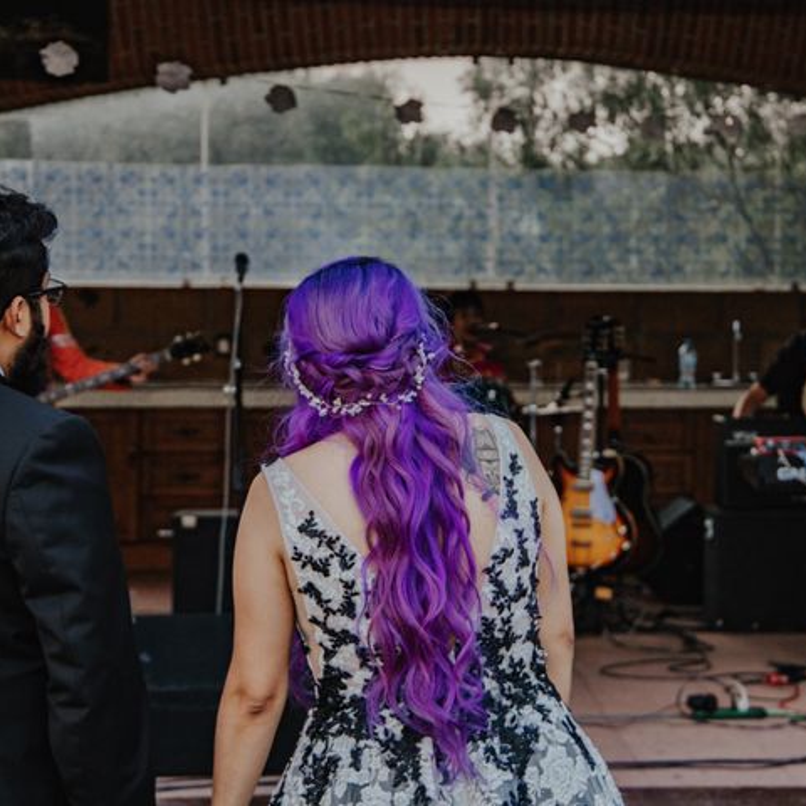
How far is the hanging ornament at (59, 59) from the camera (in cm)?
850.8
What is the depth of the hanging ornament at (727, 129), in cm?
1010.9
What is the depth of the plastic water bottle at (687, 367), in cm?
1071.1
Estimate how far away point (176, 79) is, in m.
8.547
